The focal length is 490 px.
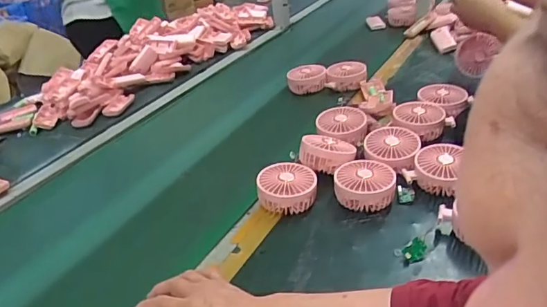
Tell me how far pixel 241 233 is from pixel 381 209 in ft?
0.664

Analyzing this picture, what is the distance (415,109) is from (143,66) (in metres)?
0.733

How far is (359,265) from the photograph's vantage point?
623 mm

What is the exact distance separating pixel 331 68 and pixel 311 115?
0.125 meters

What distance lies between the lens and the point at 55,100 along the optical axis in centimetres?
112.5

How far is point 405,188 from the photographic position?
74.1 centimetres

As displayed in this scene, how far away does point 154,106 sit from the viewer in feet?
3.626

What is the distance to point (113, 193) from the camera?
974mm

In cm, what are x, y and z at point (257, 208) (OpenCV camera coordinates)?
(-2.3, 8.3, 73.0)

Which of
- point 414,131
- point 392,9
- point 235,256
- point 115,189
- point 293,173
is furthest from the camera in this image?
point 392,9

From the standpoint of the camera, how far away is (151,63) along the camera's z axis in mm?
1276

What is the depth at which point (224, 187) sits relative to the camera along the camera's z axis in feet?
2.890

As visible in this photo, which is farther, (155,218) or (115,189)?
(115,189)

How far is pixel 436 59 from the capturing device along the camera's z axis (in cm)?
115.1

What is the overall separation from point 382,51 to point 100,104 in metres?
0.782

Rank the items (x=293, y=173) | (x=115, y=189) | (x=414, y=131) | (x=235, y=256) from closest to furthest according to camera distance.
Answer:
(x=235, y=256), (x=293, y=173), (x=414, y=131), (x=115, y=189)

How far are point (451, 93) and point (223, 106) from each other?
49.6 centimetres

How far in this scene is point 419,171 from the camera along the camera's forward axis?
727 millimetres

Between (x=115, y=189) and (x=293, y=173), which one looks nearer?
(x=293, y=173)

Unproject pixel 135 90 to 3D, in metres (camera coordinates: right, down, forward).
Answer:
(-0.355, -0.161, 1.252)

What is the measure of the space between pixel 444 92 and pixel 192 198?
1.637 feet

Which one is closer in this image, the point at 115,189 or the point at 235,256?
the point at 235,256

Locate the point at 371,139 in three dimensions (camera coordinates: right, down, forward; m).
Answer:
(0.157, -0.023, 0.783)
